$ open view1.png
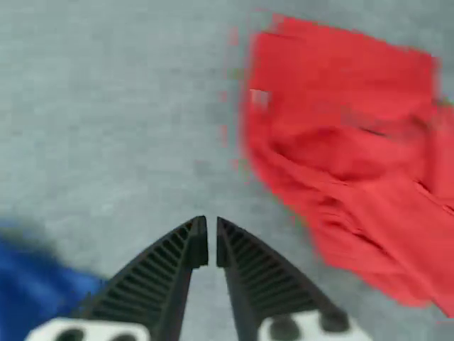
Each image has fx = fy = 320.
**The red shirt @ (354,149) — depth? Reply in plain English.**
Around 25.4 centimetres.

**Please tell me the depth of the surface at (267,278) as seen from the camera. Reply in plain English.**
That's 9.5 centimetres.

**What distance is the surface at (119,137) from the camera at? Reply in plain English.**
29.6 centimetres, roughly.

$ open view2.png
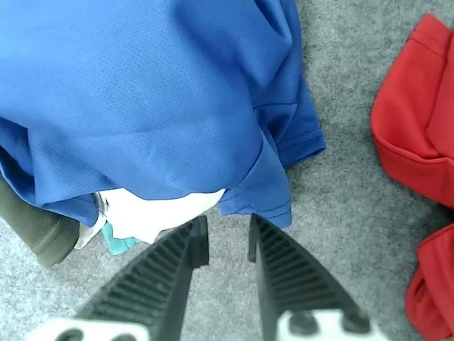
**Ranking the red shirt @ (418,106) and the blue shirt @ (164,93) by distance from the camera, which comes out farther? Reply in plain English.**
The red shirt, I'd say.

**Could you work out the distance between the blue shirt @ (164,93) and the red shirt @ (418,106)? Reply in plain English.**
They're about 18.1 centimetres apart.

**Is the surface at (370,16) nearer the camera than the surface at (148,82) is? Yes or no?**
No

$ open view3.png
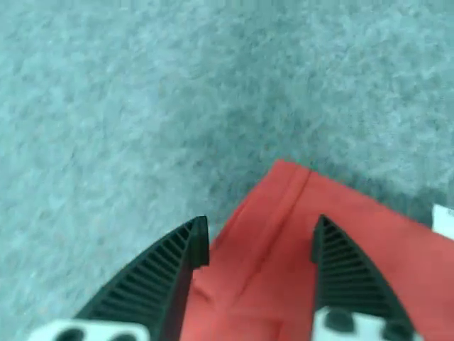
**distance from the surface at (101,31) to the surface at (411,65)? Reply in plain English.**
Looks like 16.7 centimetres.

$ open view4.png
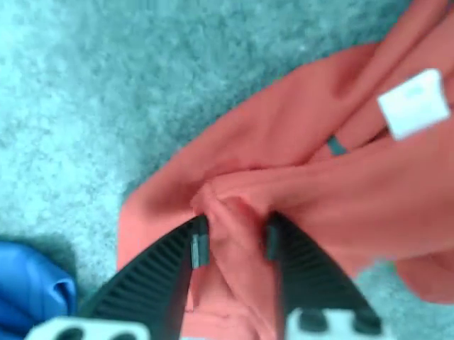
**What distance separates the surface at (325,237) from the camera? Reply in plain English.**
Roughly 12.7 centimetres from the viewpoint.

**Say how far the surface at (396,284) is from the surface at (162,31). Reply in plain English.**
I get 15.5 centimetres.

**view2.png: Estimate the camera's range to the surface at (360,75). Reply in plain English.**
Approximately 23.4 centimetres.

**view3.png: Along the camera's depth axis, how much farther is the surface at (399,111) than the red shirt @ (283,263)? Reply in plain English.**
Close to 2.2 centimetres.

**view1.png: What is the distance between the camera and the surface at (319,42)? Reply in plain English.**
I'd say 27.0 centimetres.

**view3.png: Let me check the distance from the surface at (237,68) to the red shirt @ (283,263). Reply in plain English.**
Best guess: 10.3 centimetres.

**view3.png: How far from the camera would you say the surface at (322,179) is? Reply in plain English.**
Its depth is about 14.6 centimetres.

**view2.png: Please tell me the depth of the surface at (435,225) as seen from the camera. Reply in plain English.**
Its depth is about 23.9 centimetres.

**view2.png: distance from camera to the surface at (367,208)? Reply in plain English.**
The camera is 24.1 centimetres from the surface at (367,208).

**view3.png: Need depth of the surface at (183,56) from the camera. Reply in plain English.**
17.6 centimetres, roughly.

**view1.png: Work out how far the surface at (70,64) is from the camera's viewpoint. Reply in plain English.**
Somewhere near 30.6 centimetres.

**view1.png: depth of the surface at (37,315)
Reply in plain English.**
Maybe 25.7 centimetres.

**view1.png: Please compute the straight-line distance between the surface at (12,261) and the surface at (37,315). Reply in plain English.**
About 5.0 centimetres, straight-line.

